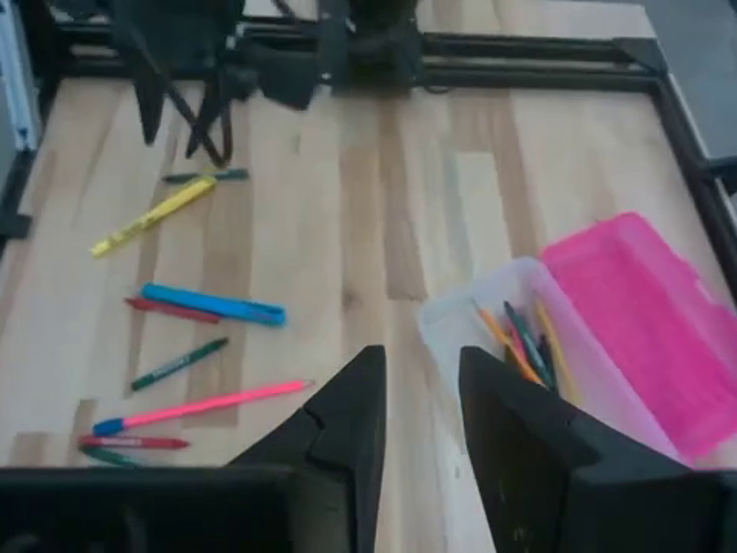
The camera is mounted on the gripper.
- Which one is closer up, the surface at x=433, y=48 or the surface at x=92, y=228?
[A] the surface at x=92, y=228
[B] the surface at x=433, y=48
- [A] the surface at x=92, y=228
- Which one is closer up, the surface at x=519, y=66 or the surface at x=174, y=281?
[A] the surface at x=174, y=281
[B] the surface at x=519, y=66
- [A] the surface at x=174, y=281
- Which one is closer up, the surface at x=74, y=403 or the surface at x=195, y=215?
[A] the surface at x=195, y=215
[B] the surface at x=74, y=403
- [B] the surface at x=74, y=403
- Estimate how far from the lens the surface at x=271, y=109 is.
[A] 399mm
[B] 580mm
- [B] 580mm
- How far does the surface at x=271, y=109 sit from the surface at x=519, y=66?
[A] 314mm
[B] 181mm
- [A] 314mm
